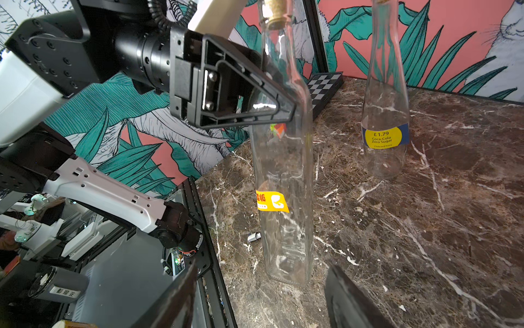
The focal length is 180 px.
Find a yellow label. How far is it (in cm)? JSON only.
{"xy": [270, 199], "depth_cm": 17.6}
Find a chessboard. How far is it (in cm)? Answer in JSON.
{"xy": [324, 83], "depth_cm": 68.0}
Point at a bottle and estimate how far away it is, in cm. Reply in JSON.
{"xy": [384, 123], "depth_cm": 31.1}
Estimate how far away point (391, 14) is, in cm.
22.6
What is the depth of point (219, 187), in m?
0.641
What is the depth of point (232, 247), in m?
0.471
